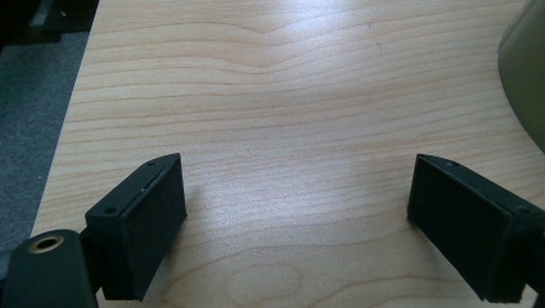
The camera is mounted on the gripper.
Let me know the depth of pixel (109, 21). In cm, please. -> around 15.6 centimeters
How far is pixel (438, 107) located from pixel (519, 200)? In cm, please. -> around 7.3 centimeters
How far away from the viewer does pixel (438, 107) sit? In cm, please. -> around 12.6 centimeters
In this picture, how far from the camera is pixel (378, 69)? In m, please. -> around 0.137 meters
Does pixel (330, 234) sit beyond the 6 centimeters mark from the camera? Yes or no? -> yes
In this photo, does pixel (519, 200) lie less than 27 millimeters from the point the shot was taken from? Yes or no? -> no
